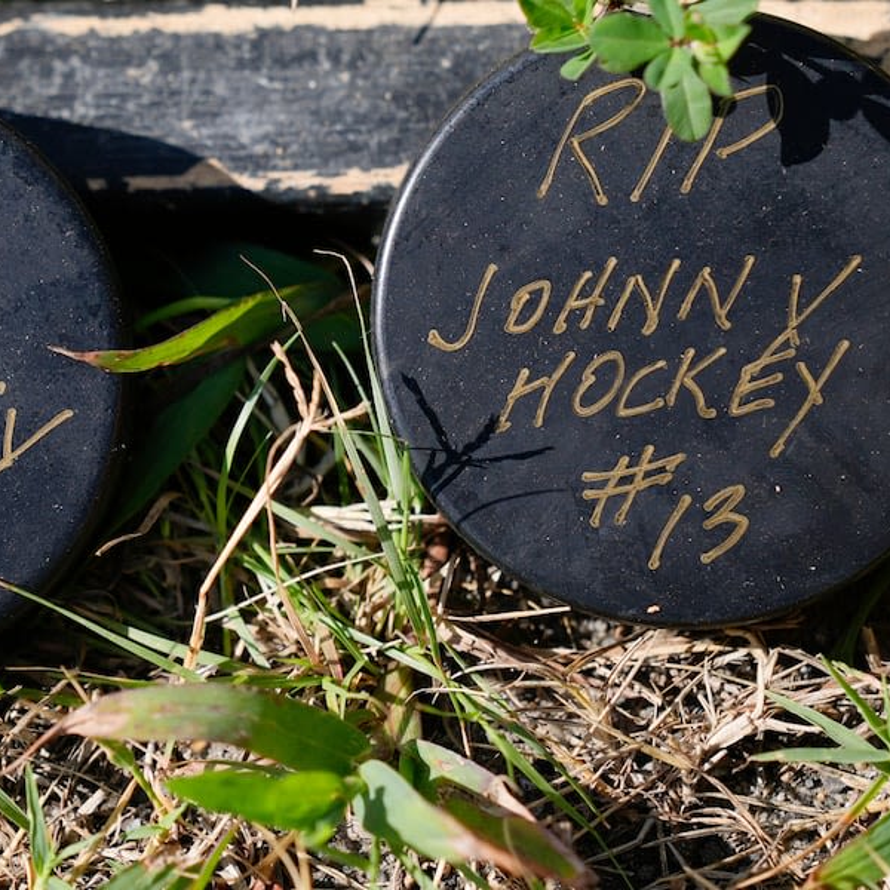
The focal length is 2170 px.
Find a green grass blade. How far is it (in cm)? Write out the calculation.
Location: (224, 723)
Edges: (68, 715), (367, 740)
Size in pixels = √((367 − 68)² + (740 − 715)²) = 300 px
Actual size ≈ 3.5 cm
Depth = focal length × actual size ÷ size in pixels = 2170 × 3.5 ÷ 300 = 25.3 cm
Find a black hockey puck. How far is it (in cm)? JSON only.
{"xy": [689, 331], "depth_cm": 27.0}
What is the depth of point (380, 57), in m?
0.294
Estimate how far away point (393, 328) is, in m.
0.272
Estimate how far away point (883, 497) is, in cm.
26.9
